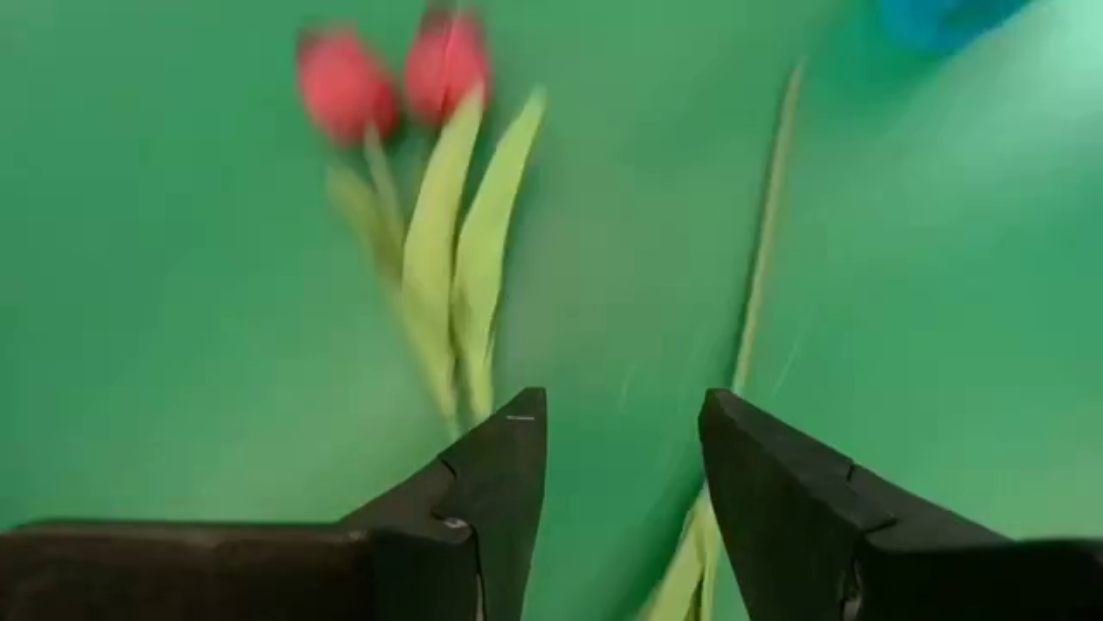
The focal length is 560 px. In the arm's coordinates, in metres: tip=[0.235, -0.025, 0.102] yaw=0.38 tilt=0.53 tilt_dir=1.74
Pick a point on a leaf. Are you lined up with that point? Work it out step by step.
Leaf: at (479, 250)
Spot straight below the gripper: (549, 411)
Offset right in the image: about -0.028 m
Offset up in the image: about 0.063 m
Image right, in the arm's axes = (cos(yaw), sin(yaw)) = (cos(0.38), sin(0.38)) = (0.929, 0.371)
Image up, in the arm's axes = (-sin(yaw), cos(yaw)) = (-0.371, 0.929)
Move = offset right * image right + offset up * image up = -0.028 * (0.929, 0.371) + 0.063 * (-0.371, 0.929) = (-0.049, 0.048) m
Target = tip + move = (0.235, -0.025) + (-0.049, 0.048) = (0.186, 0.023) m
Length of the move = sqrt((-0.049)^2 + 0.048^2) = 0.069 m
Lined up (within 0.02 m)? 0.069 >= 0.02, so no
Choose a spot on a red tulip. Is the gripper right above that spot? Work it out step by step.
Red tulip: at (347, 85)
Spot straight below the gripper: (549, 411)
Offset right in the image: about -0.076 m
Offset up in the image: about 0.115 m
Image right, in the arm's axes = (cos(yaw), sin(yaw)) = (cos(0.38), sin(0.38)) = (0.929, 0.371)
Image up, in the arm's axes = (-sin(yaw), cos(yaw)) = (-0.371, 0.929)
Move = offset right * image right + offset up * image up = -0.076 * (0.929, 0.371) + 0.115 * (-0.371, 0.929) = (-0.113, 0.079) m
Target = tip + move = (0.235, -0.025) + (-0.113, 0.079) = (0.122, 0.054) m
Length of the move = sqrt((-0.113)^2 + 0.079^2) = 0.138 m
Lined up (within 0.02 m)? 0.138 >= 0.02, so no
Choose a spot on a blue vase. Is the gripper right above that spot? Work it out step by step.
Blue vase: at (933, 25)
Spot straight below the gripper: (549, 411)
Offset right in the image: about 0.171 m
Offset up in the image: about 0.170 m
Image right, in the arm's axes = (cos(yaw), sin(yaw)) = (cos(0.38), sin(0.38)) = (0.929, 0.371)
Image up, in the arm's axes = (-sin(yaw), cos(yaw)) = (-0.371, 0.929)
Move = offset right * image right + offset up * image up = 0.171 * (0.929, 0.371) + 0.170 * (-0.371, 0.929) = (0.096, 0.221) m
Target = tip + move = (0.235, -0.025) + (0.096, 0.221) = (0.331, 0.196) m
Length of the move = sqrt(0.096^2 + 0.221^2) = 0.241 m
Lined up (within 0.02 m)? 0.241 >= 0.02, so no
